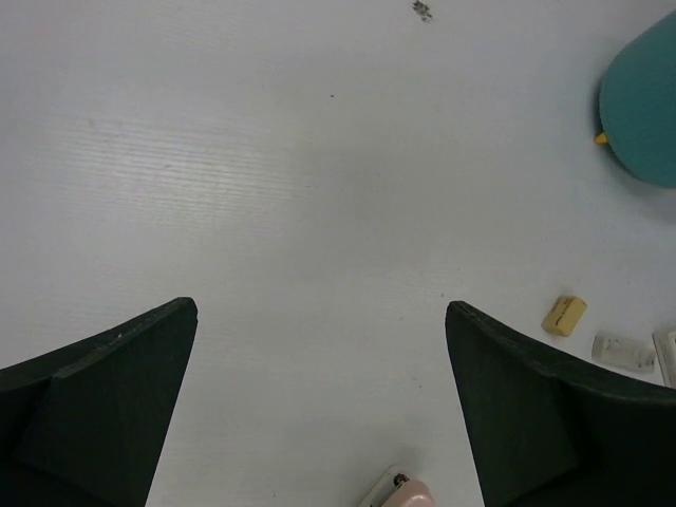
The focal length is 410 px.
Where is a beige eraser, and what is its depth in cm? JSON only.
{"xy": [562, 319], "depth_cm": 32.7}
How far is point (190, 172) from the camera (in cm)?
29.8
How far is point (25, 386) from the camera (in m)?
0.07
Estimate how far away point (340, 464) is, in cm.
29.9
